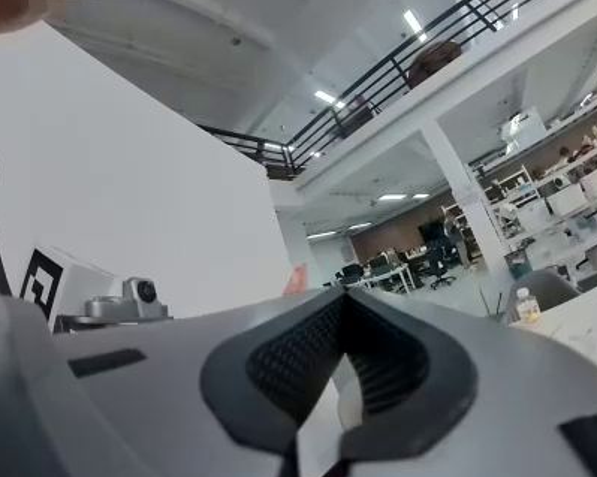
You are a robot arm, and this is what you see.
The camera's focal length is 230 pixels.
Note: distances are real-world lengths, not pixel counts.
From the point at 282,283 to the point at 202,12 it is 13.9 ft.
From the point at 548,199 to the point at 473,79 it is 5.0 ft.
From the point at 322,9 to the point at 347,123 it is 7.2 ft.
